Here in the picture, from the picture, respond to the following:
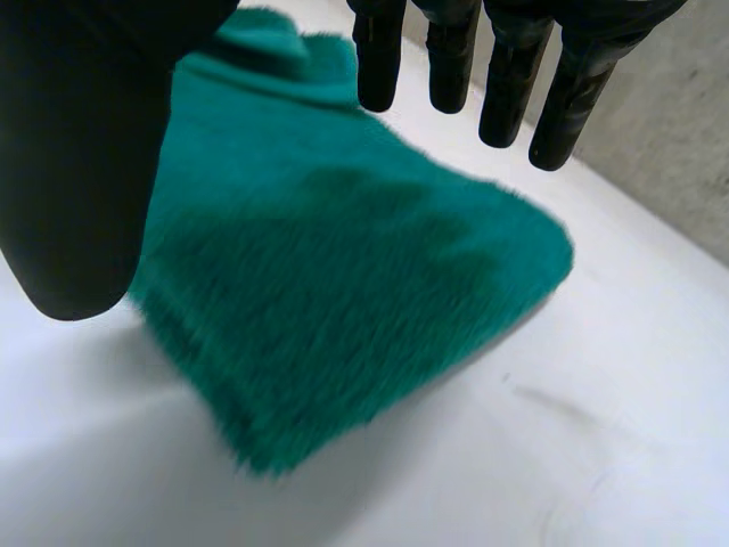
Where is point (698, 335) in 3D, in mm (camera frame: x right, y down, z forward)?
(243, 47, 319)

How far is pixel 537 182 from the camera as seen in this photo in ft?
1.406

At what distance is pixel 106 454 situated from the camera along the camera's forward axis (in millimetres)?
121

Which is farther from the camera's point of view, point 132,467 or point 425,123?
point 425,123

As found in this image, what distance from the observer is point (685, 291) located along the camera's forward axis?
38.3 centimetres

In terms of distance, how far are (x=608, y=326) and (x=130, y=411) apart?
0.843 ft

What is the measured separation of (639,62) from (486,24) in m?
0.228

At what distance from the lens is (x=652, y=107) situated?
0.565 metres

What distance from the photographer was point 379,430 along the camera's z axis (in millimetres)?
147

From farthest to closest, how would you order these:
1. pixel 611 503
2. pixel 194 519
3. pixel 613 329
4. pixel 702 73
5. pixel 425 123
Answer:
pixel 702 73 > pixel 425 123 > pixel 613 329 > pixel 611 503 > pixel 194 519

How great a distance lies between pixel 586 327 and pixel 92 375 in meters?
0.241

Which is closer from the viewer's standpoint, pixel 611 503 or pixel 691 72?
pixel 611 503

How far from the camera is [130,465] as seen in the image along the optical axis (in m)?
0.122

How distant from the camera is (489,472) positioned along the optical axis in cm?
15.1

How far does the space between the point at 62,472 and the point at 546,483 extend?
0.494 feet

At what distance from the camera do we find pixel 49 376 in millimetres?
129

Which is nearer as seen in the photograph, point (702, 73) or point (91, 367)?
point (91, 367)

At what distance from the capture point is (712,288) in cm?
43.3

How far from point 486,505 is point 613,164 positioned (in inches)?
23.51

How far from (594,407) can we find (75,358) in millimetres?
207

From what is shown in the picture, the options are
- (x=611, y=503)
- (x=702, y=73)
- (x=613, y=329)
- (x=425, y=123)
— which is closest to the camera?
(x=611, y=503)

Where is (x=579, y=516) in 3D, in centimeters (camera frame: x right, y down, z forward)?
(7.6, 8.5, 15.4)

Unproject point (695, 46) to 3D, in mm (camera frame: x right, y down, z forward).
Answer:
(396, -264, 526)
